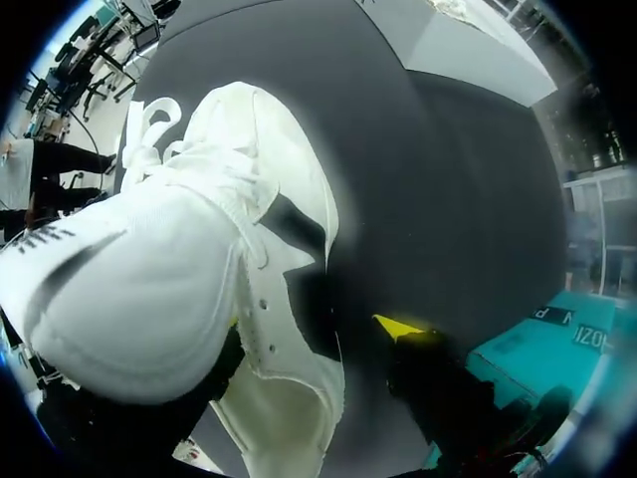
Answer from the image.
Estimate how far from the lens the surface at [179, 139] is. I'd say 0.170 m.
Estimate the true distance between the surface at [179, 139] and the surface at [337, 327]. roughly 0.240 m
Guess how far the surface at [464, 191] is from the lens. About 0.163 m.
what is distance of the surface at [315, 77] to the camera Roughly 0.168 m.
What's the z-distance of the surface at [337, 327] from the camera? 0.166 m.
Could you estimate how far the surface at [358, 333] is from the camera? Approximately 0.166 m.
